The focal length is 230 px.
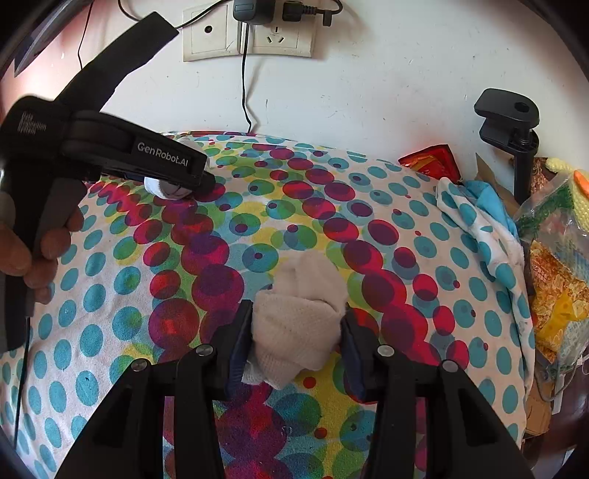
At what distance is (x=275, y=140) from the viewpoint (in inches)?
10.27

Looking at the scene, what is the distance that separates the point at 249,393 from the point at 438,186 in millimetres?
252

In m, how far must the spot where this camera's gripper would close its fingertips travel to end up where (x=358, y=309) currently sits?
0.039

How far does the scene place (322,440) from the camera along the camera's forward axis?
0.270 ft

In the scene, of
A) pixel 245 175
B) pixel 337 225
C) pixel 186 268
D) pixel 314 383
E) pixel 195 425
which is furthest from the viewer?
pixel 245 175

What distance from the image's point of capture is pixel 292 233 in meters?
0.167

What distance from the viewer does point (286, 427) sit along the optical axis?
3.40 inches

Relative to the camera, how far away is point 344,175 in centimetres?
22.4

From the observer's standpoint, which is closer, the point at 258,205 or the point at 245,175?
the point at 258,205

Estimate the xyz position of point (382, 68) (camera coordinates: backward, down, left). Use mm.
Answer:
(-176, -201, -99)

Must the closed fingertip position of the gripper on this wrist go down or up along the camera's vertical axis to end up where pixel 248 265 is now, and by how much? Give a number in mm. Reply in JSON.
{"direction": "up", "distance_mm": 27}

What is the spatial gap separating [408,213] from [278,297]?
165 millimetres

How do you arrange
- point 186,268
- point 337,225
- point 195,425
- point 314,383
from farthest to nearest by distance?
point 337,225
point 186,268
point 314,383
point 195,425

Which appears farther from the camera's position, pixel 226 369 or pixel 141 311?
pixel 141 311

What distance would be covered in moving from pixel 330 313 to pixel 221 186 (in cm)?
16.3

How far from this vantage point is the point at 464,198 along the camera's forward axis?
0.175 metres

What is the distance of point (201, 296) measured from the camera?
0.425 ft

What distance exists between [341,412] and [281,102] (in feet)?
0.991

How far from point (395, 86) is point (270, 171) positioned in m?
0.178

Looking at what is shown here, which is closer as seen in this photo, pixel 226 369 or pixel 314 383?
pixel 226 369

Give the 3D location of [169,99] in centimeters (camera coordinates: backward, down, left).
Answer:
(-24.1, -22.1, 18.2)

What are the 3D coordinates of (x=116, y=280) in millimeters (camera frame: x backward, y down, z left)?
(-128, 22, 129)

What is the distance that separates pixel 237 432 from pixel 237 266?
0.102m

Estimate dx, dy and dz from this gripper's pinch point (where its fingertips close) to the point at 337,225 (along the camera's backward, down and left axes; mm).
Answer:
(-46, -56, -33)

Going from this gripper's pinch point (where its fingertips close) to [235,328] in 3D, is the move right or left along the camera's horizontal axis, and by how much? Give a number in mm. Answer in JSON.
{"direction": "left", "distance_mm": 25}

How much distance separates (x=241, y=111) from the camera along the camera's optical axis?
0.823 ft

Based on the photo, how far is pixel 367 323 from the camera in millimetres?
126
